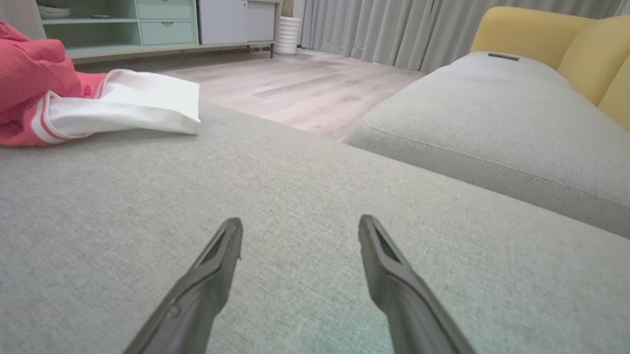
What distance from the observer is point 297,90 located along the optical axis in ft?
6.706

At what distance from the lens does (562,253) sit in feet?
0.617

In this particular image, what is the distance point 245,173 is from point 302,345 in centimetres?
14.1

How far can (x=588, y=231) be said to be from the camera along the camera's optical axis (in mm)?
225

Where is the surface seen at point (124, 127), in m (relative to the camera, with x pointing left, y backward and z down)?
(0.171, -0.250, -0.045)

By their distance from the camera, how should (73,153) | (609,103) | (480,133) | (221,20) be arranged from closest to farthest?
(73,153), (480,133), (609,103), (221,20)

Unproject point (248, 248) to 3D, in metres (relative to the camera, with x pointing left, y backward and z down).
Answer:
(0.036, -0.151, 0.039)

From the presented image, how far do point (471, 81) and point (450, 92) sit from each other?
0.608ft

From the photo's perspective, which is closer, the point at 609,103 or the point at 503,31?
the point at 609,103

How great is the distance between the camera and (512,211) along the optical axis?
0.773 feet

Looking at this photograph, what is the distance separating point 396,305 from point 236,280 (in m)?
0.085

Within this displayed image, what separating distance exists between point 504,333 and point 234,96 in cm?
183.0

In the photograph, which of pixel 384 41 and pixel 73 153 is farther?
pixel 384 41

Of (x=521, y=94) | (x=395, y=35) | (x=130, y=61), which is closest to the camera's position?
(x=521, y=94)

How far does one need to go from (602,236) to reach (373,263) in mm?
246

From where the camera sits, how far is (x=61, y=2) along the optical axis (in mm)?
1592

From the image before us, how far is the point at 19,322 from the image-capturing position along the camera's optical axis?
101mm

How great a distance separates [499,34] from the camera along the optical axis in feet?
7.610

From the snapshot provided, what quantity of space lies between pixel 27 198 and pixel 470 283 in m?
0.269

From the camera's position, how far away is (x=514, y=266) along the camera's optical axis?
0.552 ft

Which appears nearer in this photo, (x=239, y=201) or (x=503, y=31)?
(x=239, y=201)

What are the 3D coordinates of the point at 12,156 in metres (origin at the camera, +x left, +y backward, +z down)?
(0.240, -0.207, -0.017)

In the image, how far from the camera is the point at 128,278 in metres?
0.125
